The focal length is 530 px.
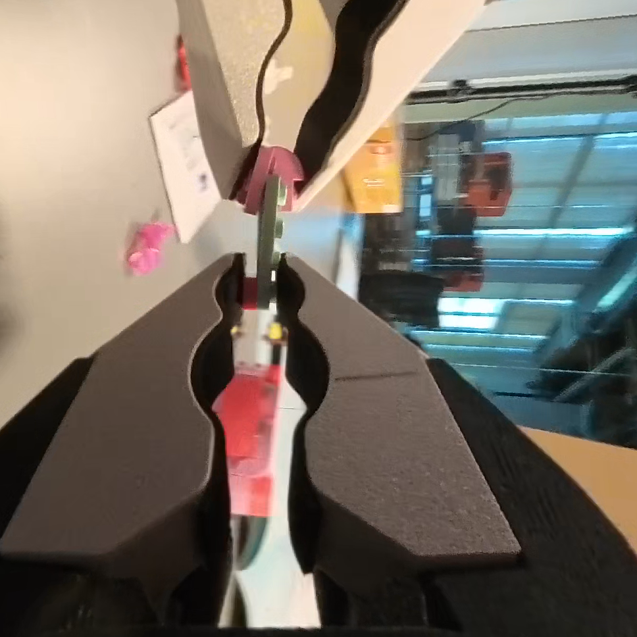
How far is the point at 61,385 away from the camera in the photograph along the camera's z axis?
0.09 meters

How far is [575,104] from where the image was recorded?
11.923 feet

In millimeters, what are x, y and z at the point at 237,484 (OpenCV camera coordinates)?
(-35, 68, 219)

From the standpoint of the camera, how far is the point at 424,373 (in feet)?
0.31

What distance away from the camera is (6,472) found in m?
0.07

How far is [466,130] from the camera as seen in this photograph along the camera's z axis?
3.93m

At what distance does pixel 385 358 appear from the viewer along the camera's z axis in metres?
0.10

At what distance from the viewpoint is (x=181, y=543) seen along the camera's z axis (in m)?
0.07

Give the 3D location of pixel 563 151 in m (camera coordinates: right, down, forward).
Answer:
(2.023, -1.426, 4.702)

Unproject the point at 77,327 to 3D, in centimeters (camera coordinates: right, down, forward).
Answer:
(-7.0, 0.2, 14.5)

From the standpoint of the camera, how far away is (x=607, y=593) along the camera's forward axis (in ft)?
0.21

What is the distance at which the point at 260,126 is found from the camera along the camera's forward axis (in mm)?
117
